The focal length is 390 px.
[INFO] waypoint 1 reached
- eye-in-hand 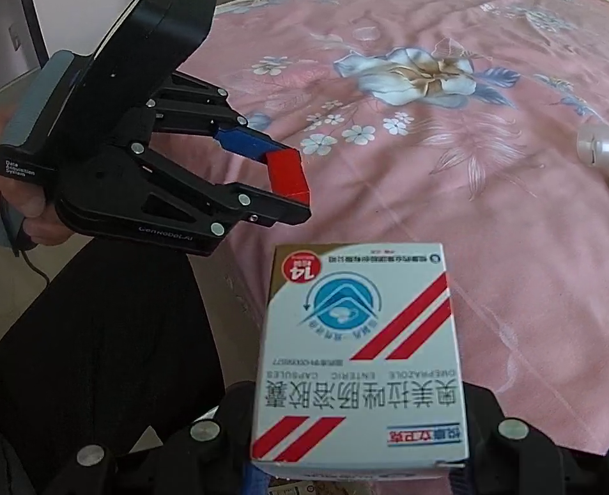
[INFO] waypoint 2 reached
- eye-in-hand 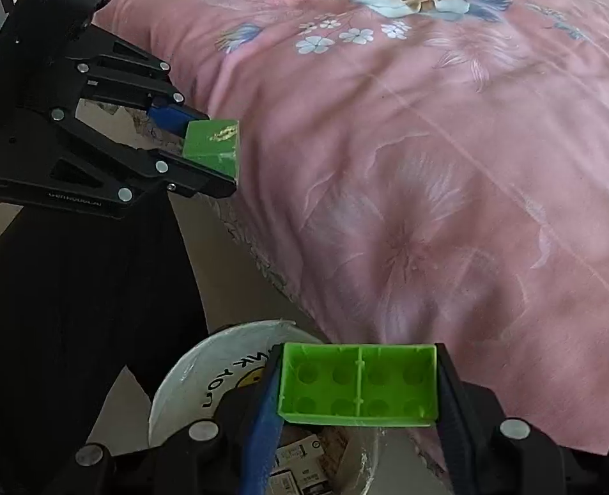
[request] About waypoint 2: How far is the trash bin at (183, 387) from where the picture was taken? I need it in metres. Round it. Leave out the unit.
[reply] 0.43
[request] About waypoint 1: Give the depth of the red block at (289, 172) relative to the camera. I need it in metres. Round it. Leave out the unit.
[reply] 0.24
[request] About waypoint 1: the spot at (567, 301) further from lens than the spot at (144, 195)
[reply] Yes.
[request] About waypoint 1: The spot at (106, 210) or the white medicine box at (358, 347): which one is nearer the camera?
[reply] white medicine box at (358, 347)
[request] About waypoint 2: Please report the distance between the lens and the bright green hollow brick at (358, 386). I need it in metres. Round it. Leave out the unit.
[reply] 0.10
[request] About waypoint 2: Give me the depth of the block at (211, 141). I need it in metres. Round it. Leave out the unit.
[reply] 0.21
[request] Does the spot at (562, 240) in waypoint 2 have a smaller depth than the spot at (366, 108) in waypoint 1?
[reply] Yes.
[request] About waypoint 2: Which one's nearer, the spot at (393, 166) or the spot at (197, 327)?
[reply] spot at (393, 166)
